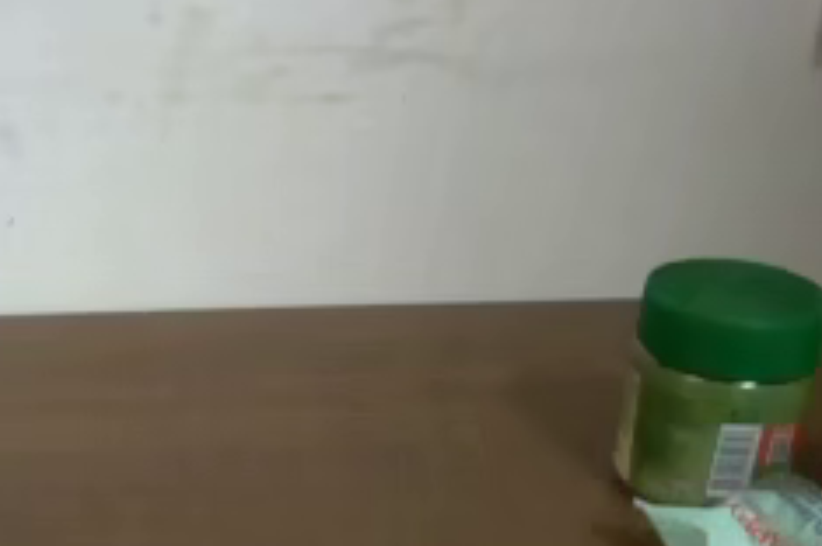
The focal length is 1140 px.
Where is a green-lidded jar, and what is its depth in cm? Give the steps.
Position in the image: (732, 327)
Endpoints: (633, 369), (802, 400)
Size in pixels = √((802 - 633)² + (400 - 369)²) = 172 px
True size ≈ 5.9 cm
Depth = focal length × true size / size in pixels = 1140 × 5.9 / 172 = 39.1 cm
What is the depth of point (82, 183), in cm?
59.8
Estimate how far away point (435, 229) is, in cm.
61.9
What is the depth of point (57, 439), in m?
0.503
